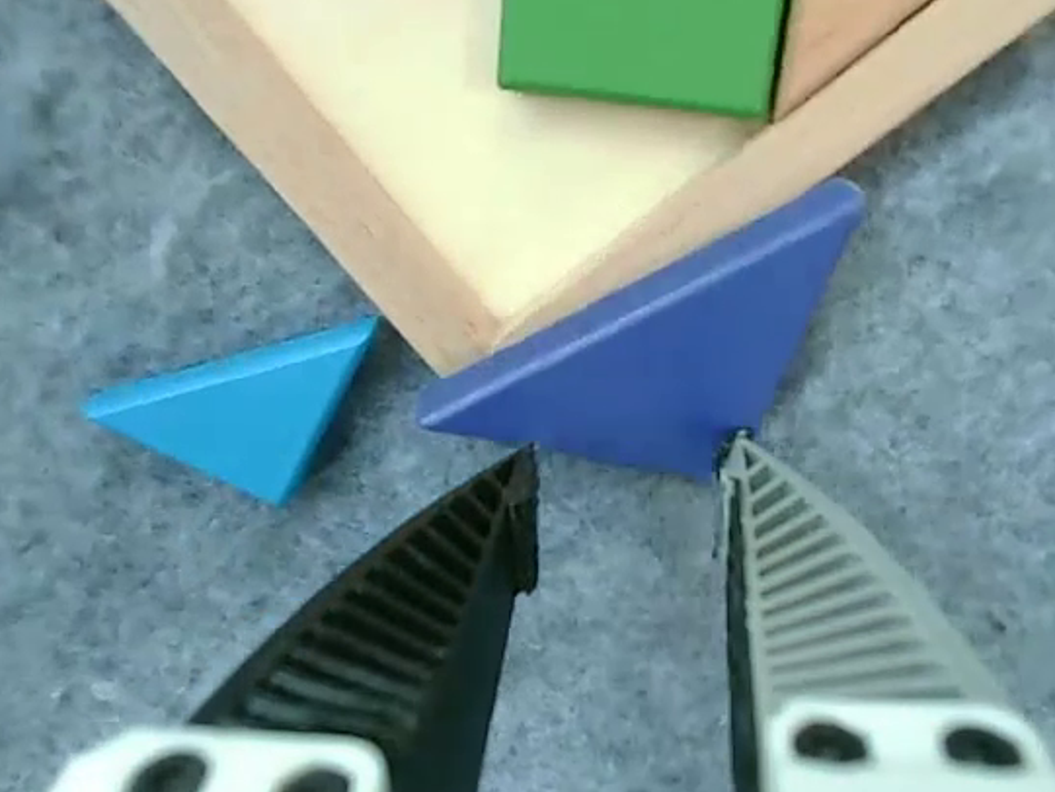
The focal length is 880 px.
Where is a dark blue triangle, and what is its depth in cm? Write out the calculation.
Position in the image: (646, 357)
Endpoints: (629, 286), (714, 452)
Size in pixels = sqrt((714 - 629)^2 + (452 - 286)^2) = 186 px
True size ≈ 2.8 cm
Depth = focal length * true size / size in pixels = 880 * 2.8 / 186 = 13.2 cm
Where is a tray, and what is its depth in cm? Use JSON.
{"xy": [238, 77], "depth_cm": 11.9}
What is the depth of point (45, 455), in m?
0.15
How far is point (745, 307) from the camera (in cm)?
11.9
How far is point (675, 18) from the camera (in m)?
0.11
